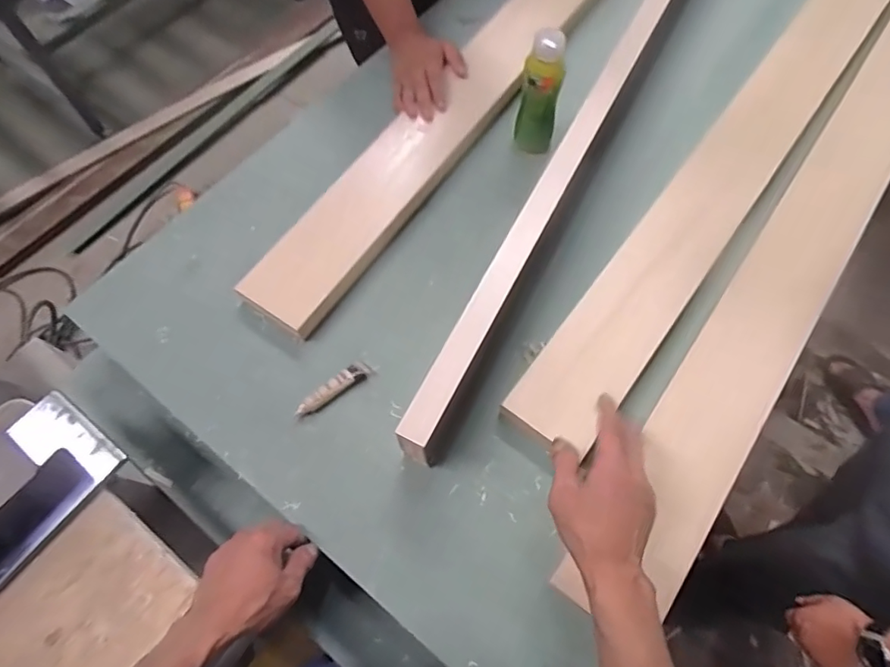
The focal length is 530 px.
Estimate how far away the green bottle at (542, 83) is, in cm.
74.8
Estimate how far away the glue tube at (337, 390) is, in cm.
64.9
